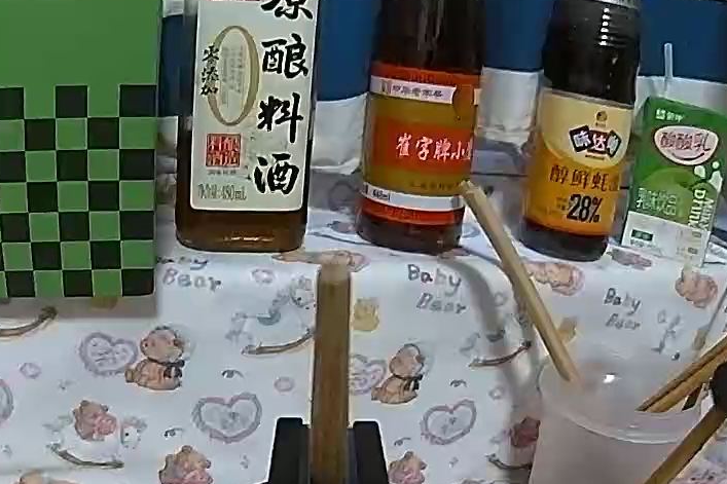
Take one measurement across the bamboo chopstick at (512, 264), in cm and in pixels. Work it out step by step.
Real span ~ 12.3 cm
Endpoints: (467, 180), (578, 384)
Span in pixels = sqrt((578 - 467)**2 + (384 - 180)**2) = 232 px
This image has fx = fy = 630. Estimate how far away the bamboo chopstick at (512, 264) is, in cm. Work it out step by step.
Depth = focal length * real span / span in pixels = 630 * 12.3 / 232 = 33.4 cm
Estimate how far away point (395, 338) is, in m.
0.334
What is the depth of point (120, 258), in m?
0.262
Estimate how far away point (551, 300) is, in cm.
34.8
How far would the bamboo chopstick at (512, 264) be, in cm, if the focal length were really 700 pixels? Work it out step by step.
Depth = focal length * real span / span in pixels = 700 * 12.3 / 232 = 37.1 cm
